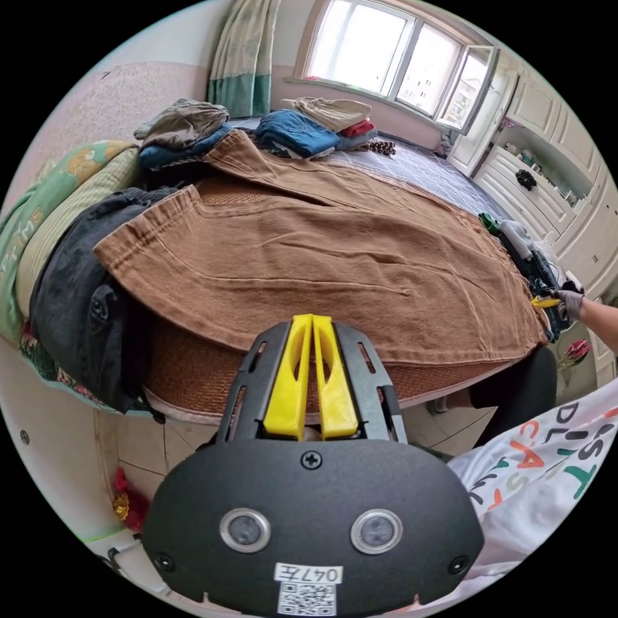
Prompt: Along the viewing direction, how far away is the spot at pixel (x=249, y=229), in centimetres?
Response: 36 cm

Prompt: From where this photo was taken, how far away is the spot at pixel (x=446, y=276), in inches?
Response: 16 in

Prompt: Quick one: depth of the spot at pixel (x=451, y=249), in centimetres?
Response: 47 cm

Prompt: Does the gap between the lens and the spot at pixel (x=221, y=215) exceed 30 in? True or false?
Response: false

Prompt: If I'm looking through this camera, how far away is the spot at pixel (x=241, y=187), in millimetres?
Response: 463 mm

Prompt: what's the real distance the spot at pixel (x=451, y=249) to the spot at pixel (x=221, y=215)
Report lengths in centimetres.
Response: 65 cm

